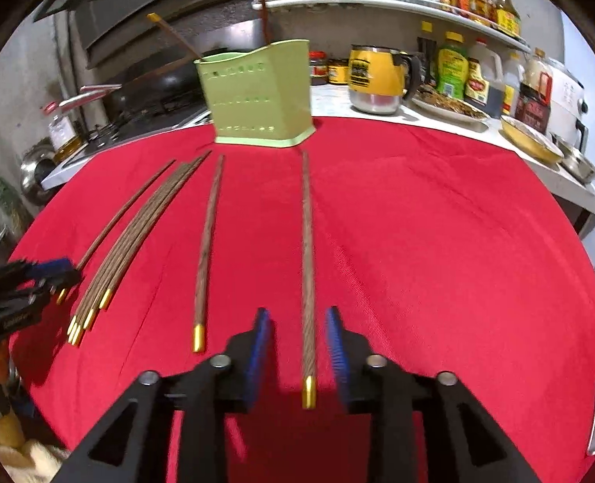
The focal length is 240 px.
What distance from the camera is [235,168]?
0.26 metres

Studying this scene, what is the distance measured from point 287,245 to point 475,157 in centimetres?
29.8

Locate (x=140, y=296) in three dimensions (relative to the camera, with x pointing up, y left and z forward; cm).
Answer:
(-4.0, 11.8, 15.0)

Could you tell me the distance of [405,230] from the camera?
172mm

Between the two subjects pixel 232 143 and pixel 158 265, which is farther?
pixel 232 143

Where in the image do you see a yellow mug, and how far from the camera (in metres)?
(376, 79), 0.321 metres

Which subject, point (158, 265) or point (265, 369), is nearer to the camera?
point (265, 369)

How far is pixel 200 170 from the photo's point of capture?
10.63 inches

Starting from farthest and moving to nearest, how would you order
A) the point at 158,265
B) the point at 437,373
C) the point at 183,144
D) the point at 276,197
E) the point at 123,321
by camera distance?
the point at 183,144 → the point at 276,197 → the point at 158,265 → the point at 123,321 → the point at 437,373

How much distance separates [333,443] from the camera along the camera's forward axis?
8.3cm

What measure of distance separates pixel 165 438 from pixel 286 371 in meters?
0.07

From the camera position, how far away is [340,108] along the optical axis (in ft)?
1.36

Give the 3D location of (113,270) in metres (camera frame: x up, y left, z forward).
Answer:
(-0.023, 0.160, 0.164)

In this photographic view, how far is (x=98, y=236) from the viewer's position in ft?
0.69

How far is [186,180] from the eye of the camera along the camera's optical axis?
0.840 feet

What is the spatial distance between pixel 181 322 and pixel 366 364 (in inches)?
4.55

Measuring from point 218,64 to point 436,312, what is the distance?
1.101ft

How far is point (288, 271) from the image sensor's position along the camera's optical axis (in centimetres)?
15.6
